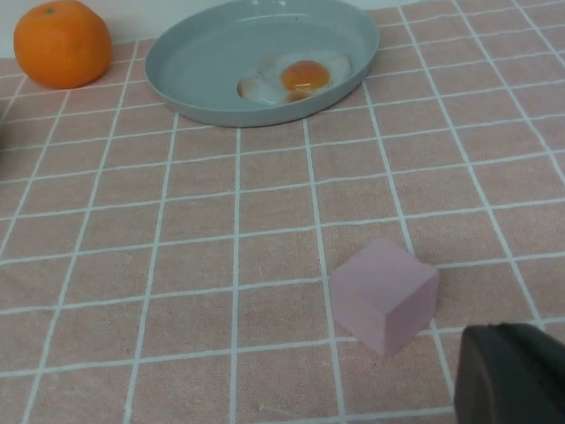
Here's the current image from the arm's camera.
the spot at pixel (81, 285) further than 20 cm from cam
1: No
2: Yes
2
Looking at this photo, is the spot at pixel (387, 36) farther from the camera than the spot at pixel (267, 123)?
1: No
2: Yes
2
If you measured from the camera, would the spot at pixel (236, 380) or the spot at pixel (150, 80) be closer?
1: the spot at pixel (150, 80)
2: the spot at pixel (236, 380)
2
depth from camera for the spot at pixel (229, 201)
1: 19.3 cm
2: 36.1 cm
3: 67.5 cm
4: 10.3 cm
2
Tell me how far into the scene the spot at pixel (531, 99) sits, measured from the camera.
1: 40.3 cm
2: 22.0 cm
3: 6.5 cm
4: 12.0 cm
1
